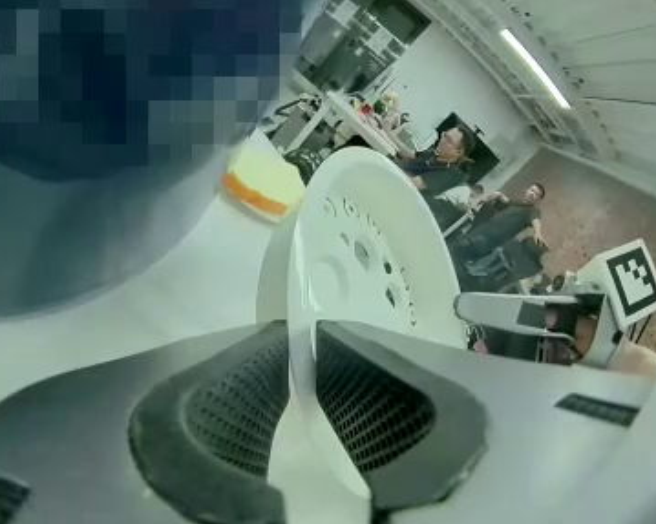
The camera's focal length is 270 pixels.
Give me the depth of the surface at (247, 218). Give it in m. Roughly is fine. 0.30 m
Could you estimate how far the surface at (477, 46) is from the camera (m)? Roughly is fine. 3.15 m
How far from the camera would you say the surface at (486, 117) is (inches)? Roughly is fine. 155 in
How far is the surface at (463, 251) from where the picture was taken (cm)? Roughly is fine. 290 cm
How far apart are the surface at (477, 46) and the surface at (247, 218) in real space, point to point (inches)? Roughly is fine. 193 in
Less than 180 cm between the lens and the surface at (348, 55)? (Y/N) N
